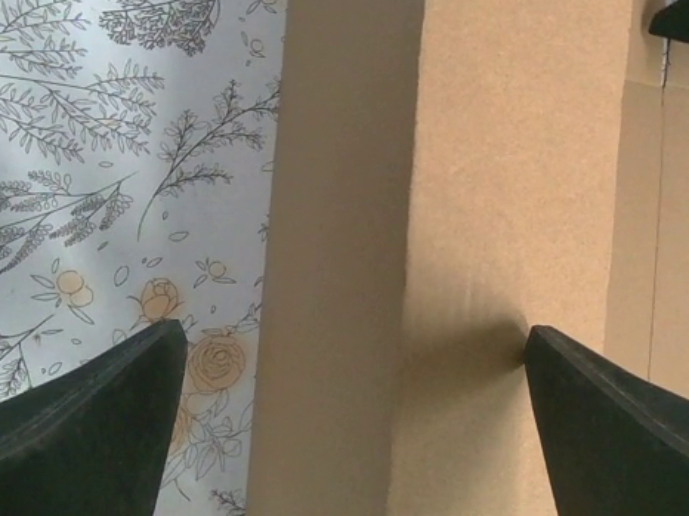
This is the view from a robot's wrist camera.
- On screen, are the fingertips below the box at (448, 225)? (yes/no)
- yes
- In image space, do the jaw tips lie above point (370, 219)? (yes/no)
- no
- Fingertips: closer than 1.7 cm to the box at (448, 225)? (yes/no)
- no
